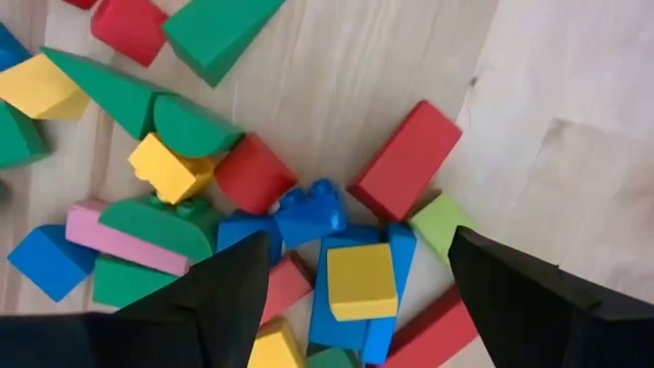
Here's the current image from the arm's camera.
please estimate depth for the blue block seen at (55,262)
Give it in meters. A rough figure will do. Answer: Somewhere near 0.18 meters.
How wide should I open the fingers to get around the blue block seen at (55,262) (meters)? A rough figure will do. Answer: That'd be about 0.04 meters.
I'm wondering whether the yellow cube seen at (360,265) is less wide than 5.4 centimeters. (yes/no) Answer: Yes.
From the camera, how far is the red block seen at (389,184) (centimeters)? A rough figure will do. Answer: The red block seen at (389,184) sits about 16 centimeters away.
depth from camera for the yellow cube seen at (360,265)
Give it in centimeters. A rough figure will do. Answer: The camera is 15 centimeters from the yellow cube seen at (360,265).
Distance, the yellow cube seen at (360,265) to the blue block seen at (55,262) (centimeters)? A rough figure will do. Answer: Best guess: 17 centimeters.
